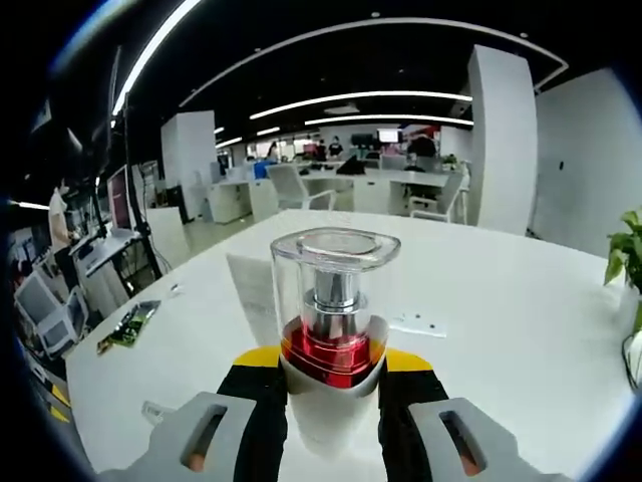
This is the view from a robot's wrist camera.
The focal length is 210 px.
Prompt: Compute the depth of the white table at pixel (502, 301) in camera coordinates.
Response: 337 millimeters

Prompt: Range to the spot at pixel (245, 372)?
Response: 73 millimeters

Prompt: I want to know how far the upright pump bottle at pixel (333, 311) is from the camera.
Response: 71 millimeters

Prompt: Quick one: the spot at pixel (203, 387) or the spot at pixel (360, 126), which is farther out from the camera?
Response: the spot at pixel (360, 126)

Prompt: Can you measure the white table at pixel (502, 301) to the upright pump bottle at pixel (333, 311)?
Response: 452 millimeters

